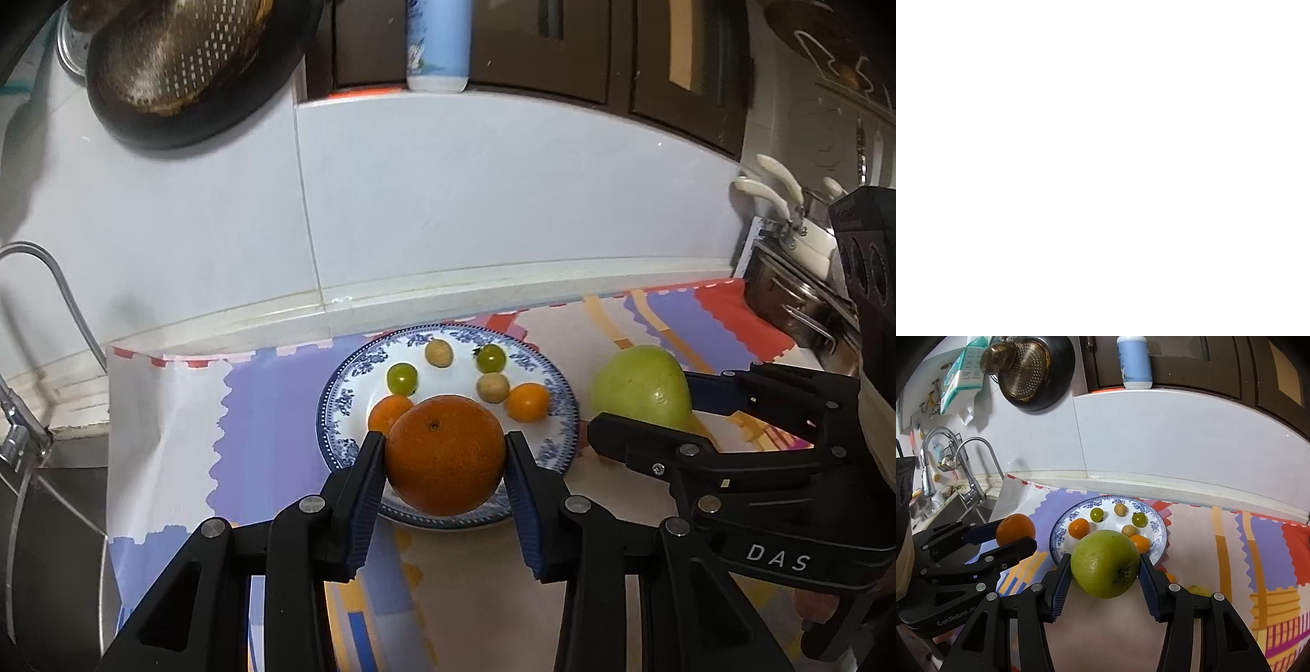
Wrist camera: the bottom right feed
**Question:** width of the big green fruit at pixel (1105, 563)? Roughly is fine.
**Answer:** 45 mm.

**Question:** distance camera the plate at pixel (1159, 533)
Roughly is fine.
**Answer:** 273 mm.

**Question:** The big green fruit at pixel (1105, 563) or the orange at pixel (1016, 529): which one is farther away from the camera?
**Answer:** The orange.

